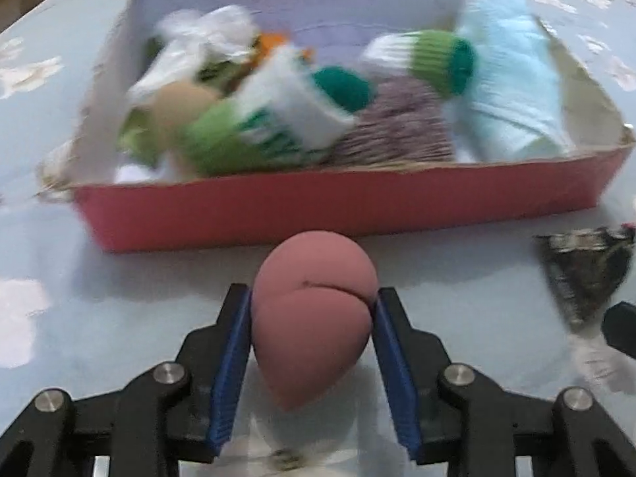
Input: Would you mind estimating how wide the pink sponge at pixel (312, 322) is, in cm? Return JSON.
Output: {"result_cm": 3.3}
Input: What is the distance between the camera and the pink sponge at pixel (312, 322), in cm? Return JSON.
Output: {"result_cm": 10.0}
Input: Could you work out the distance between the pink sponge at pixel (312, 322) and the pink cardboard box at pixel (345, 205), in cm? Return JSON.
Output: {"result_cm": 6.4}
